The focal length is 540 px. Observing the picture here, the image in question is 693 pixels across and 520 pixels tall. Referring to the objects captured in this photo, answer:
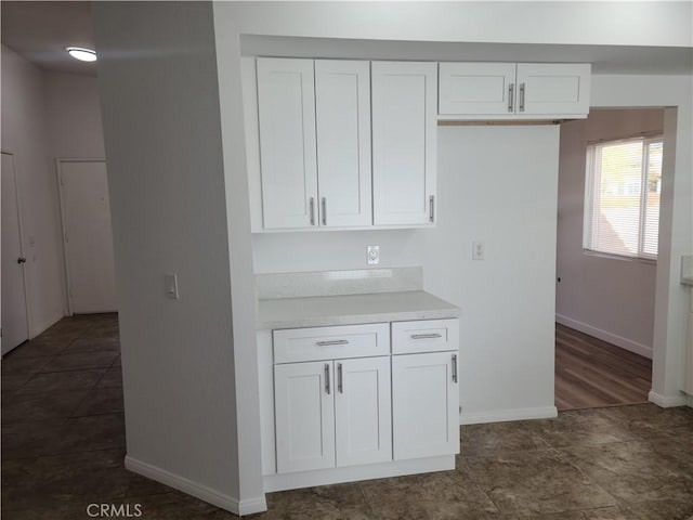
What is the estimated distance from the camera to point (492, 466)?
2.92 m

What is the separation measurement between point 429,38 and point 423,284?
1.44 meters

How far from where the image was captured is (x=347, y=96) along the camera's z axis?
2.79 meters

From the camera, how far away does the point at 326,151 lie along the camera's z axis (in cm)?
280

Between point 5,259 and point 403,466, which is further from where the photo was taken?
point 5,259

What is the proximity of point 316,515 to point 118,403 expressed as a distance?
6.73 feet

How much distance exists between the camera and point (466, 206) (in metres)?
3.31

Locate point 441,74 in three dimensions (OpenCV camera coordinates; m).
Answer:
(0.51, -1.00, 2.88)

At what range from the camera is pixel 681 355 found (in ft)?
12.0

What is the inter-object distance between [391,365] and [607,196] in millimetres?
3641

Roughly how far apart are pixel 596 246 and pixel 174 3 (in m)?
4.67

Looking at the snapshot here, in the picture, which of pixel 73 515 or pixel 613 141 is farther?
pixel 613 141

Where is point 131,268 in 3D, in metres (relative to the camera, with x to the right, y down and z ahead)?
(-1.09, 0.04, 2.72)

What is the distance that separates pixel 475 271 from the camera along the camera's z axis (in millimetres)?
3381

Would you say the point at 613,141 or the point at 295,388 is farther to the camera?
the point at 613,141

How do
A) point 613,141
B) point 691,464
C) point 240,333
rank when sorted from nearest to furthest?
1. point 240,333
2. point 691,464
3. point 613,141

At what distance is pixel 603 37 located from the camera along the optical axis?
8.78 feet

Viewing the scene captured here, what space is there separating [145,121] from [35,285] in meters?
4.23

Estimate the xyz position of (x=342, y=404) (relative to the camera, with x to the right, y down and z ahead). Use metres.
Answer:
(-0.02, 0.72, 2.68)

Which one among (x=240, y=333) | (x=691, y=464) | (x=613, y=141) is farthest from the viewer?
(x=613, y=141)

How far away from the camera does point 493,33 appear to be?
259 centimetres

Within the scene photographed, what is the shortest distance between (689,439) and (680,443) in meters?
0.10

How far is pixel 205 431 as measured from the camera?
259cm
